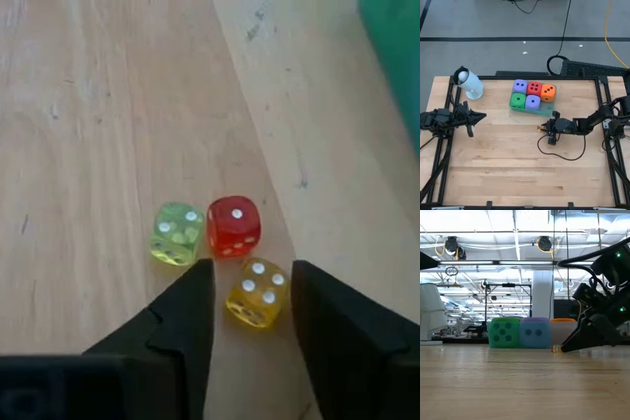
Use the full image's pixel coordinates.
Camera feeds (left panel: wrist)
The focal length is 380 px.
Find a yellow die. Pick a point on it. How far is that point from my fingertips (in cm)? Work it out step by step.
Where the fingertips would meet: pixel (251, 277), depth ≈ 10.9 cm
Yellow die: pixel (250, 306), depth ≈ 10.0 cm
Ahead = object depth - fingertip depth = 10.0 - 10.9 = -0.9 cm
Right of the fingertips ≈ -0.1 cm
Down from the fingertips ≈ 0.6 cm
Total distance = √(ahead² + right² + down²) = √((-0.9)² + (-0.1)² + 0.6²) = 1.1 cm
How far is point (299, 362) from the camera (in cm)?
10.5
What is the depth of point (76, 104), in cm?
14.5
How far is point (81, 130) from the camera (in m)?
0.14
